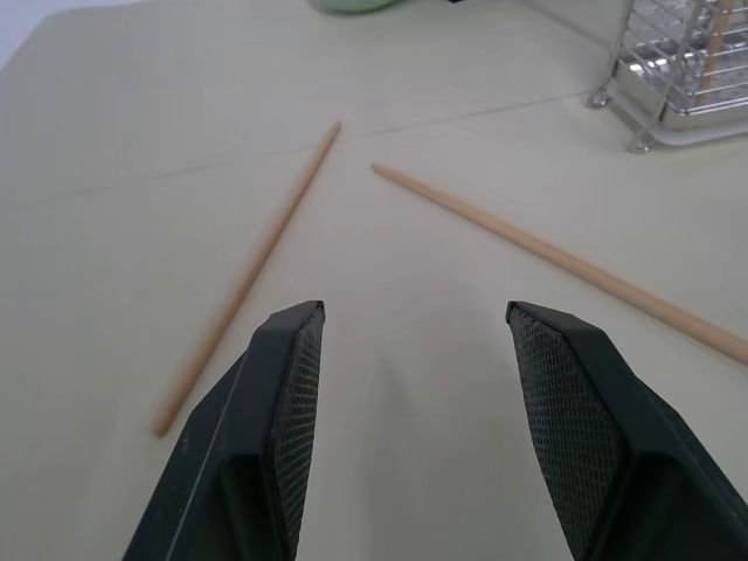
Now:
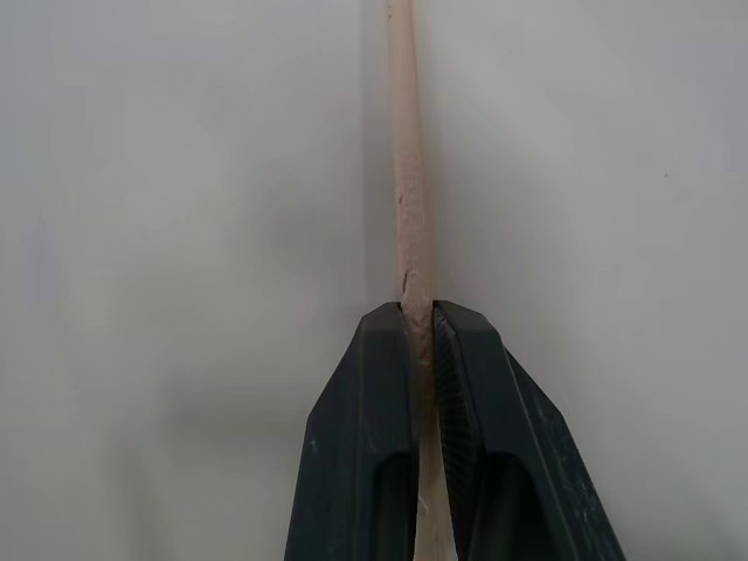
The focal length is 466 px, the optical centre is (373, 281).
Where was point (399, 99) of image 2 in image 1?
[265, 254]
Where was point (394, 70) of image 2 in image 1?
[269, 243]
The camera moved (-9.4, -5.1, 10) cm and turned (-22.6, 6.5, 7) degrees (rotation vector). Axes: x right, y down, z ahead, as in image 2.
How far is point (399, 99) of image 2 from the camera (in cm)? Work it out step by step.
In image 1: (265, 254)
Lens distortion: small
Without the rotation = (265, 254) rotated by (22.6, -6.5, -7) degrees = (177, 70)
Parallax in x = 177 - 399 = -222 px
Pixels from centre = 177 - 373 = -196 px
Depth = (focal length × move right - pixels from centre × move ahead) / parallax = (466 × (-9.4) - (-196) × 10) / (-222) = (-4380.4 - (-1960)) / (-222) = -2420.4 / (-222) = 10.9 cm
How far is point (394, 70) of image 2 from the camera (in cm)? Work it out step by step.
In image 1: (269, 243)
Lens distortion: small
Without the rotation = (269, 243) rotated by (22.6, -6.5, -7) degrees = (178, 56)
Parallax in x = 178 - 394 = -216 px
Pixels from centre = 178 - 373 = -195 px
Depth = (focal length × move right - pixels from centre × move ahead) / parallax = (466 × (-9.4) - (-195) × 10) / (-216) = (-4380.4 - (-1950)) / (-216) = -2430.4 / (-216) = 11.3 cm
